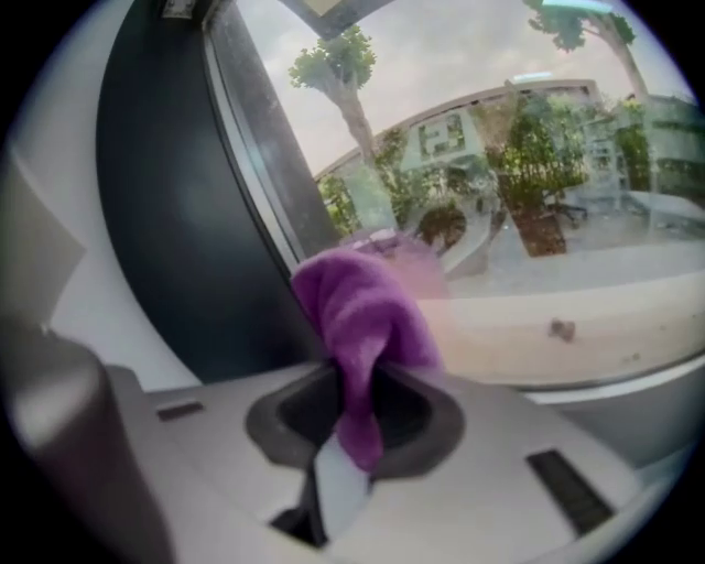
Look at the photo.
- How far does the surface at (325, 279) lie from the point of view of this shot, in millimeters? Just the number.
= 102
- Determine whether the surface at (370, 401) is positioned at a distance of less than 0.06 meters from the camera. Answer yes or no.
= no
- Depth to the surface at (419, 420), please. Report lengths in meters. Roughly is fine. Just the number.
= 0.05
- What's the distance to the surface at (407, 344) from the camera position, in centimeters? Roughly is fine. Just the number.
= 9
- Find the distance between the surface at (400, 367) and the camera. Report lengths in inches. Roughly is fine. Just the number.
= 3
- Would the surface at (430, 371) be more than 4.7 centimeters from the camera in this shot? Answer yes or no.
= yes
